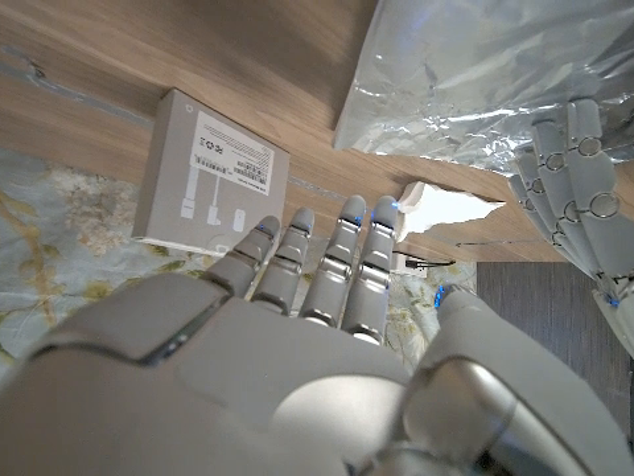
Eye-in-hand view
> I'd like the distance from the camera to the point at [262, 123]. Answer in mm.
About 246 millimetres
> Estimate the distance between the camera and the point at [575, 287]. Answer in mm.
About 1437 millimetres
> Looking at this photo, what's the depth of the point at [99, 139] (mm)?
About 337 millimetres
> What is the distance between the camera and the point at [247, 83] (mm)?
About 201 millimetres
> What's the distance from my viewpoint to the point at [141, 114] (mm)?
About 265 millimetres
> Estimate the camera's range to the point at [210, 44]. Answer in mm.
About 172 millimetres
